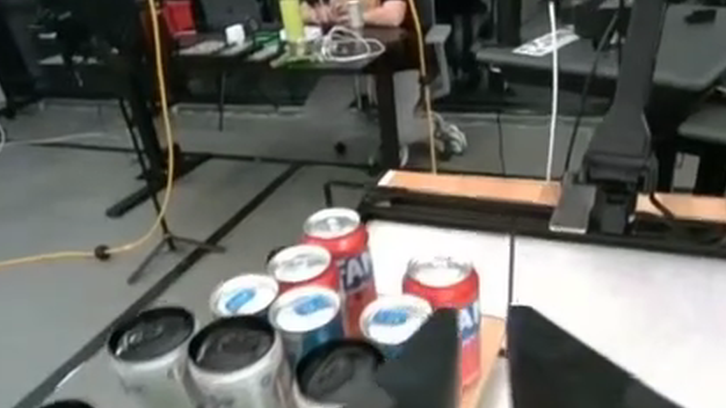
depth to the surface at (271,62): 7 ft.
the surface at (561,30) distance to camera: 4 ft.
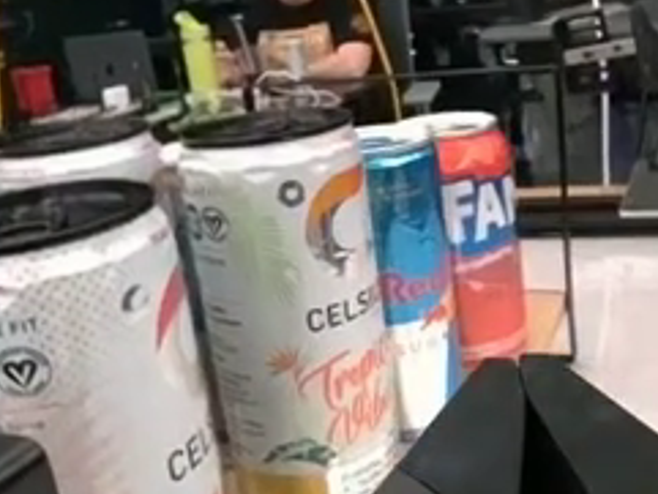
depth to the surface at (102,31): 10 ft.
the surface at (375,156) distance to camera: 1 ft.
